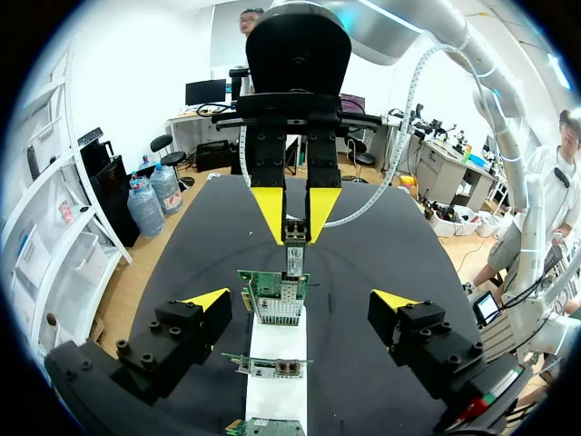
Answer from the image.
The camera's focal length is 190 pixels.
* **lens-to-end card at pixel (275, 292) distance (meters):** 0.184
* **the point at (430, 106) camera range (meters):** 2.039
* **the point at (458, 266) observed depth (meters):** 1.286
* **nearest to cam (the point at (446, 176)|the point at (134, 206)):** point at (134, 206)
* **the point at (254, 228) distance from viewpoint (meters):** 0.416
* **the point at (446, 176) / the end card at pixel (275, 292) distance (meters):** 1.992
